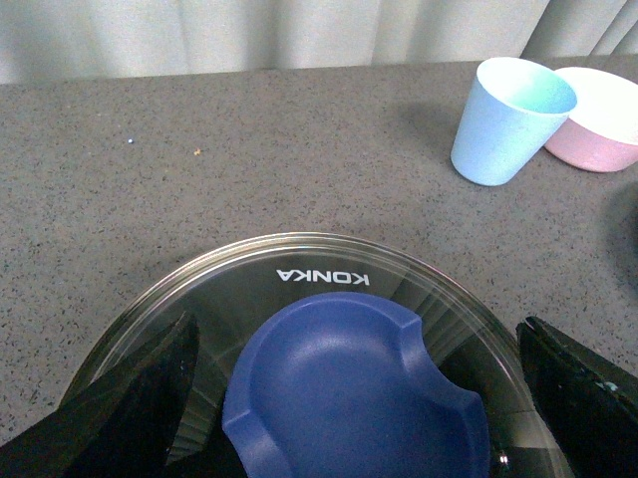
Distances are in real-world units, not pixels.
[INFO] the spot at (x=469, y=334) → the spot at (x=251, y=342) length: 9.8 cm
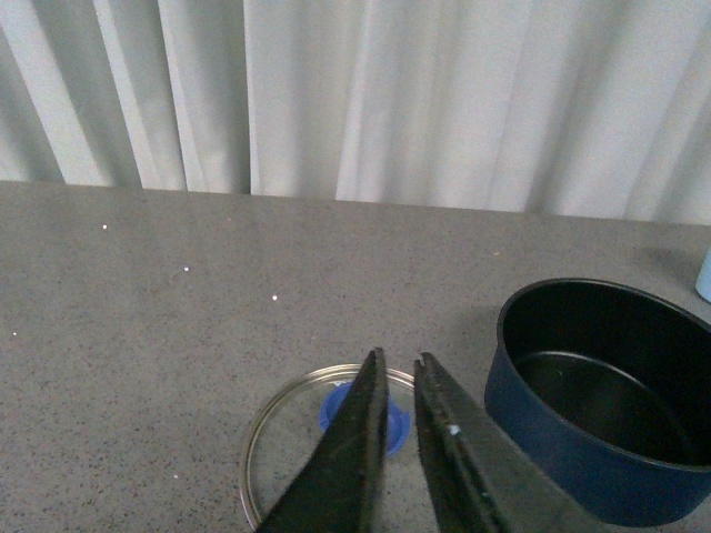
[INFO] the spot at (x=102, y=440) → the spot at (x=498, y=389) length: 29.6 cm
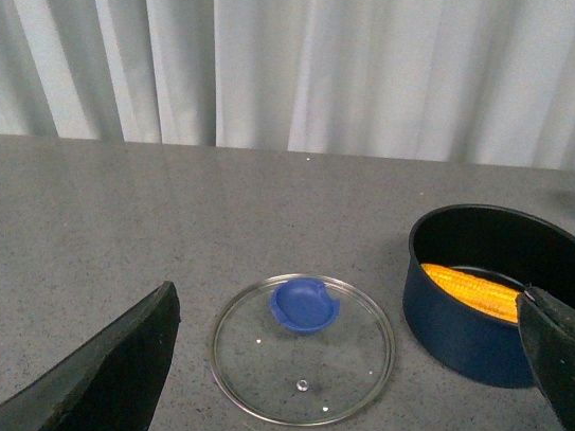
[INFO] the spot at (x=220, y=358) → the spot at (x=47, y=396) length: 32.5 cm
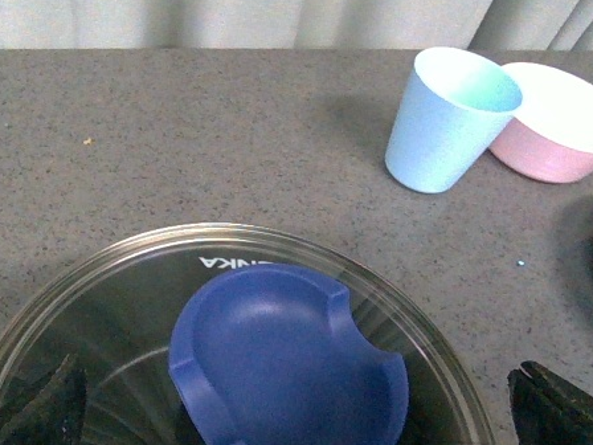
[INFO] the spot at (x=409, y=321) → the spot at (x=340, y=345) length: 7.1 cm
